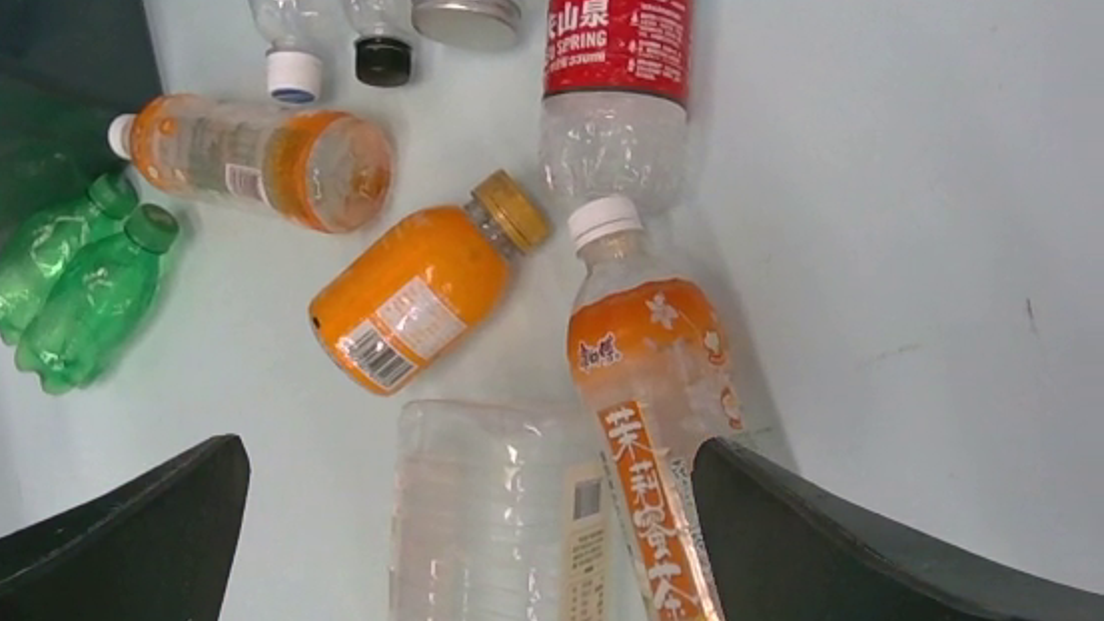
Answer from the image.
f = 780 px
Going straight to the green bottle at (x=102, y=294) from the orange bottle at (x=432, y=278), does the wrist move toward the image's left or right side?
Answer:
left
Sorting the image centre and the orange-labelled bottle at (x=316, y=164) by x ascending, which comes first, the object or the centre?
Answer:
the object
Reading the scene left to right like a line of text, which comes first, the green bottle at (x=102, y=294) or the orange-labelled bottle at (x=316, y=164)?
Answer:
the green bottle
